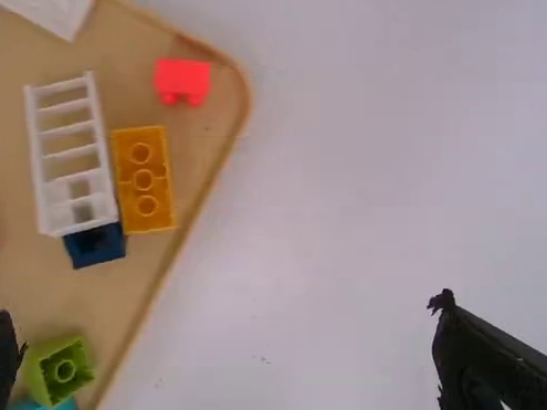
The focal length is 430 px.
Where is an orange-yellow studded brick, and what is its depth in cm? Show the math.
Pixel: (146, 179)
Endpoints: (137, 127), (151, 231)
Apparent span = sqrt((151 - 137)^2 + (231 - 127)^2) = 105 px
Physical span: about 6.4 cm
Distance from the camera = focal length * physical span / apparent span = 430 * 6.4 / 105 = 26.2 cm
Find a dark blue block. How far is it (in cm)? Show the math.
Pixel: (94, 248)
Endpoints: (67, 253), (125, 238)
Apparent span = sqrt((125 - 67)^2 + (253 - 238)^2) = 60 px
Physical span: about 3.4 cm
Distance from the camera = focal length * physical span / apparent span = 430 * 3.4 / 60 = 24.4 cm
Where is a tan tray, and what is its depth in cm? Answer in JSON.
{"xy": [4, 165], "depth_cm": 28.1}
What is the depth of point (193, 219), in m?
0.287
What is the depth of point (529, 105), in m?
0.302
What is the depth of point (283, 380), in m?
0.302
